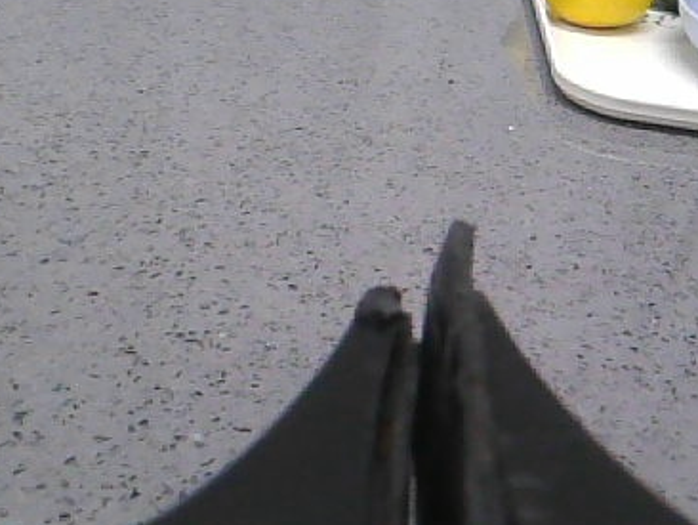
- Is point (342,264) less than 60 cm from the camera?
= yes
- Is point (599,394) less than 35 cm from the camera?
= yes
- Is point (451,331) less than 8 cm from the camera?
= no
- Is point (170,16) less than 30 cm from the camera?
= no
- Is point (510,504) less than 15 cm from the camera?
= yes
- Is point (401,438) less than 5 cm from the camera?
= no
